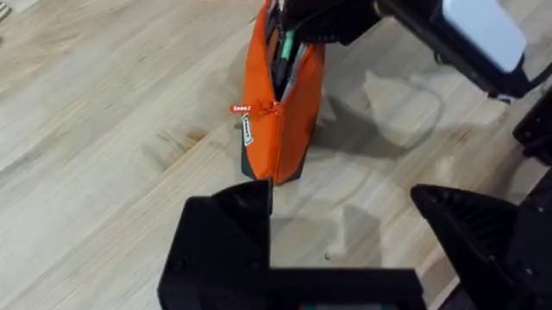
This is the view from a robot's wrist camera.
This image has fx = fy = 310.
depth of the surface at (x=117, y=154)	40.7 cm
3D dist the surface at (x=368, y=85) to the surface at (x=98, y=180)	38.7 cm
the surface at (x=307, y=133)-the surface at (x=368, y=85) closer to camera	The surface at (x=307, y=133)
real distance the surface at (x=390, y=112) to the surface at (x=164, y=93)	31.7 cm
the surface at (x=390, y=112) z-depth	44.7 cm
